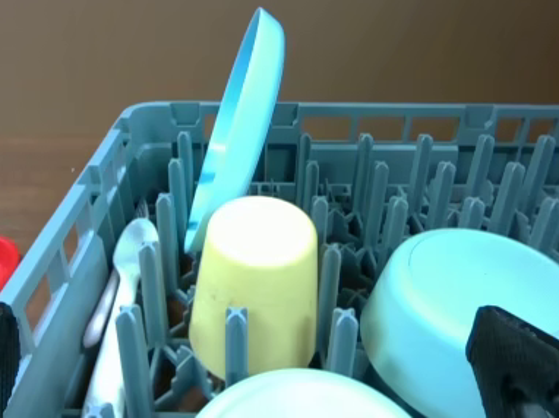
<question>find the forward offset of the cup at column 249, row 274 from the fingertips along the gripper's axis
[millimetres]</question>
<answer>109 millimeters</answer>
<question>Is my end effector aligned on the cup at column 249, row 274 inside 30 millimeters? True or false?</question>
<answer>False</answer>
